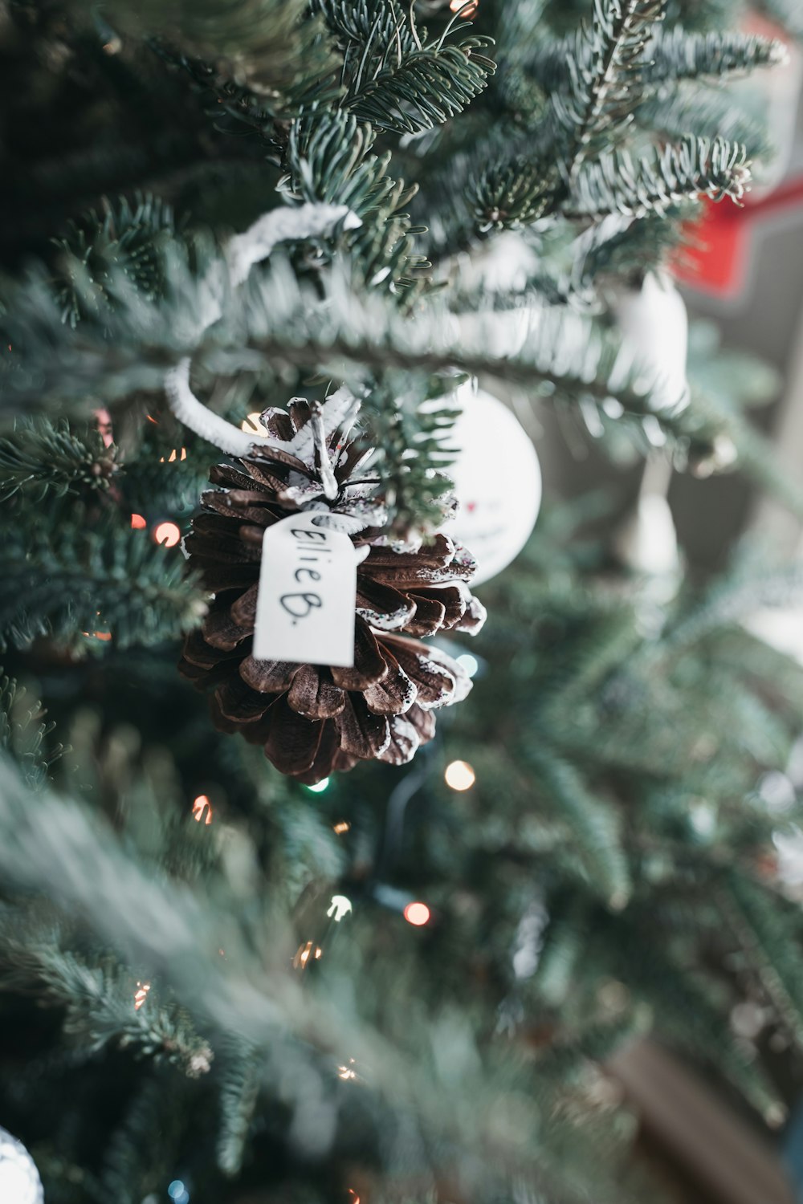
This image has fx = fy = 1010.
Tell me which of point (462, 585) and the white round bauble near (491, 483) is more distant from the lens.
white round bauble near (491, 483)
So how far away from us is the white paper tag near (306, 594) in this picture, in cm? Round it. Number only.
22
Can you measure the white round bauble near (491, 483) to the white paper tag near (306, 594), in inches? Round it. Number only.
4
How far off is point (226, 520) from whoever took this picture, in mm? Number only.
243
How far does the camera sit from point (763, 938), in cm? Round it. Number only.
41
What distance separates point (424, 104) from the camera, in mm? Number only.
231
